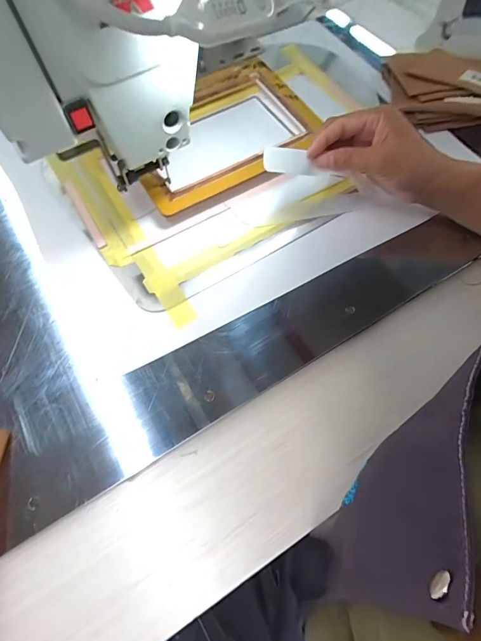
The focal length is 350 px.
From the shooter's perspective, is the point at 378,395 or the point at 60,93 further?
the point at 378,395

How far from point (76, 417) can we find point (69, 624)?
0.15 meters

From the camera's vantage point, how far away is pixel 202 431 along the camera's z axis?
308 mm

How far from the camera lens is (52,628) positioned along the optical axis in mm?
256

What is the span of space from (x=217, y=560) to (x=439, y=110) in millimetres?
538

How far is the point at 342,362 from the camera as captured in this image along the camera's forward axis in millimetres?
335

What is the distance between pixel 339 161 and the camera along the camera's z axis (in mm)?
345

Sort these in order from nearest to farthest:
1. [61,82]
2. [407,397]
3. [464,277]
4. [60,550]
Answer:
1. [61,82]
2. [60,550]
3. [407,397]
4. [464,277]

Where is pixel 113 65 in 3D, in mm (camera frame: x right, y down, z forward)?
(-86, -174, 241)

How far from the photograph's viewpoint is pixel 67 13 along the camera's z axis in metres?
0.20

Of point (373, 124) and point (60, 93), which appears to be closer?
point (60, 93)

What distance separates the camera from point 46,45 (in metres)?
0.22

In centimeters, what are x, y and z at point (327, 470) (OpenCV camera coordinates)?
(7.4, 12.8, 30.1)

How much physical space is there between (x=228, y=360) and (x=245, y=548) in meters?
0.15

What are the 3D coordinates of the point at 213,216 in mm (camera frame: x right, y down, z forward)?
(-30, -117, 398)

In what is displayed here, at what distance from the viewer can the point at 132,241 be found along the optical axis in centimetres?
38.5

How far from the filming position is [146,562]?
276 mm

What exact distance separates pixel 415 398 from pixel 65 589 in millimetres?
320

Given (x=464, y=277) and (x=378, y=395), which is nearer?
(x=378, y=395)

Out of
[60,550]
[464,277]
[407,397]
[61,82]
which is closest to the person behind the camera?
[61,82]

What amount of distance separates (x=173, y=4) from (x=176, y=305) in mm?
225

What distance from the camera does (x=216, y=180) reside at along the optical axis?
391mm
